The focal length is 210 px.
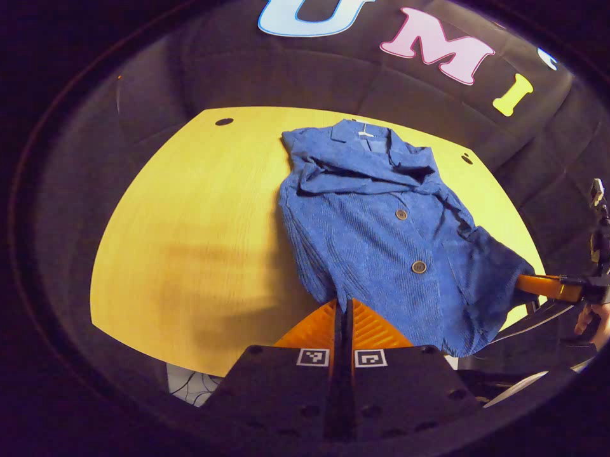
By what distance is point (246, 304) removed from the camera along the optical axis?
0.745ft

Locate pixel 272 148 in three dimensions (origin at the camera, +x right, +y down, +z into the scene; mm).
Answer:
(-79, -201, 418)

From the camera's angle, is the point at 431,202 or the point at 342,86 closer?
the point at 431,202

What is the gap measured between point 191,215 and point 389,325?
0.32m

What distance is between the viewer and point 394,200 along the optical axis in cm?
32.6

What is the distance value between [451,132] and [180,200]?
3.036 ft

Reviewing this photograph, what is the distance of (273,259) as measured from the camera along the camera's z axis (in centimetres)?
26.6

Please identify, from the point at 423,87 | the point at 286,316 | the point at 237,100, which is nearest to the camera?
the point at 286,316

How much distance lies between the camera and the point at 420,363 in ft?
0.18

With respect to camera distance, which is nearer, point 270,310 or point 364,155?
point 270,310

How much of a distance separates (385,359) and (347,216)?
25.8cm

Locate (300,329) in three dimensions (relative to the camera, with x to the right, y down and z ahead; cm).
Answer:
(-0.5, 6.7, 10.5)

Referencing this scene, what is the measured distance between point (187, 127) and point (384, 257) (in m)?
0.66

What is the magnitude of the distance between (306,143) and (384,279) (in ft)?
1.02

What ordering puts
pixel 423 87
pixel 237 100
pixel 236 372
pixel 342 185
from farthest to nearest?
pixel 237 100
pixel 423 87
pixel 342 185
pixel 236 372

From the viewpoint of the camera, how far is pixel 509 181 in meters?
0.65

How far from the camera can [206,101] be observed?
1.811 ft

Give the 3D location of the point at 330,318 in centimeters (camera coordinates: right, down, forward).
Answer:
(1.4, 6.5, 11.6)

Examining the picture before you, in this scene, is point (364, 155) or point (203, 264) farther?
point (364, 155)

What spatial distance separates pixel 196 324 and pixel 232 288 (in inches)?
3.01

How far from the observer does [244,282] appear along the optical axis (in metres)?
0.24

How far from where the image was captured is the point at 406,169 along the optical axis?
1.116ft

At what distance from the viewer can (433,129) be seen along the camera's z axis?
59.3 cm
